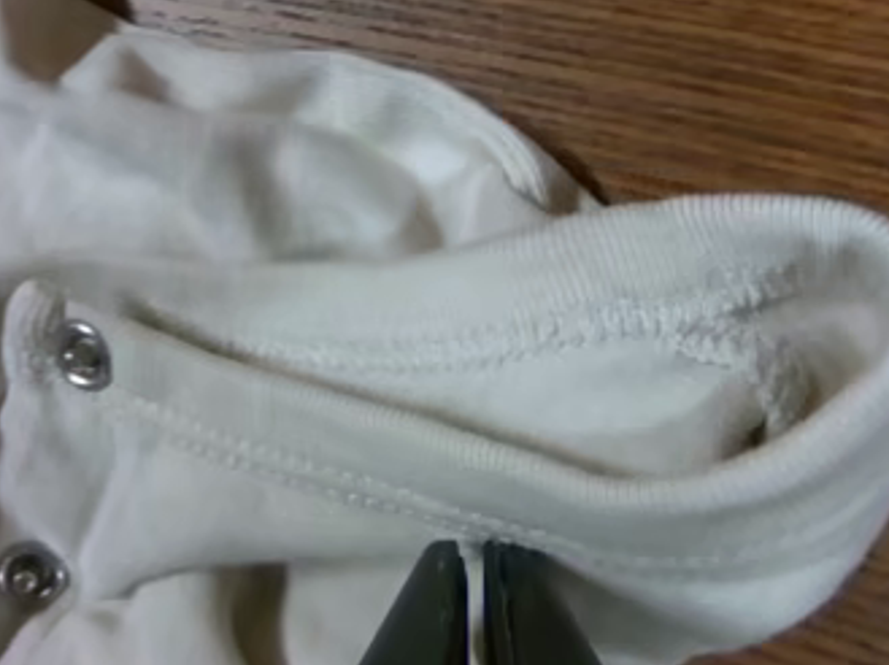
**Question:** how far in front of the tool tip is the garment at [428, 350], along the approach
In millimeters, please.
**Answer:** approx. 25 mm

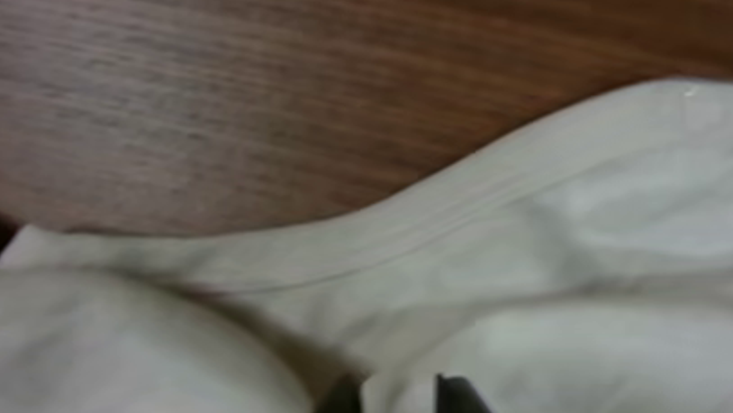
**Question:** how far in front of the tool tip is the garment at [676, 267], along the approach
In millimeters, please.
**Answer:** approx. 41 mm

